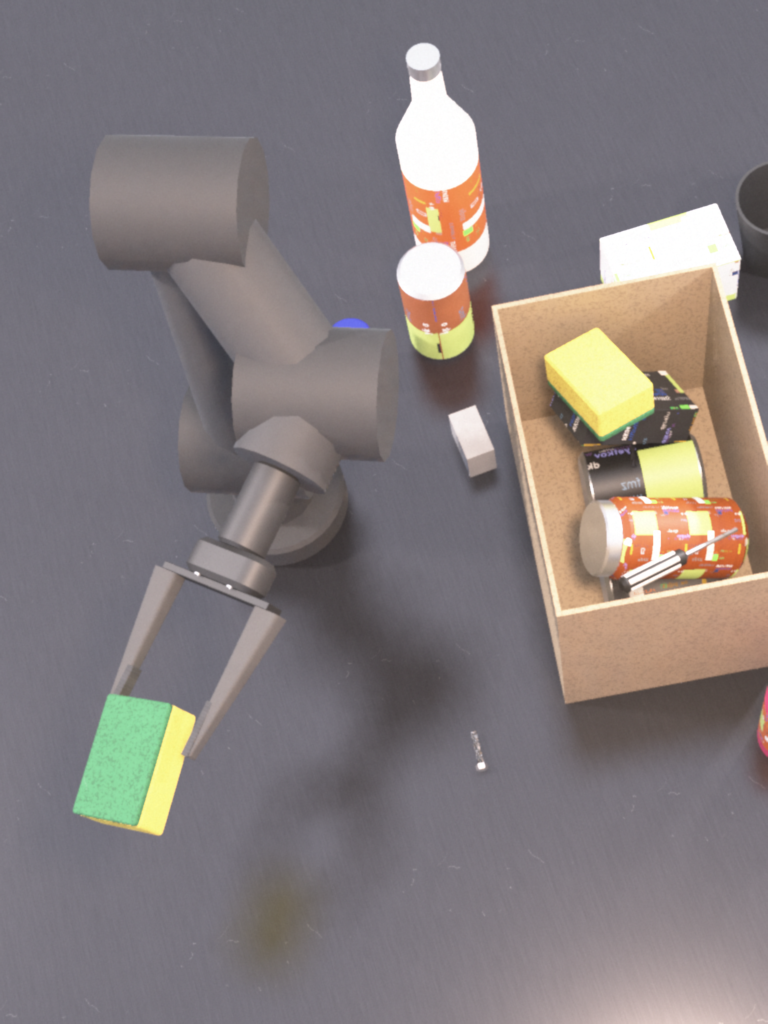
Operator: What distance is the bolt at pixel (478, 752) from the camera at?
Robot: 5.2 feet
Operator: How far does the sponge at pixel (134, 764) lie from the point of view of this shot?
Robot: 4.2 feet
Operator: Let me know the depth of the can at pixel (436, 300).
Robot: 5.4 feet
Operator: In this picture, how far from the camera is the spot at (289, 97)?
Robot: 6.3 feet
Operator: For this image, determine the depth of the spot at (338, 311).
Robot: 5.9 feet
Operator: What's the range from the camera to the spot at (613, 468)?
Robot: 5.3 feet
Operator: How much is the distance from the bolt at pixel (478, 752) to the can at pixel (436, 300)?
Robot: 1.4 feet
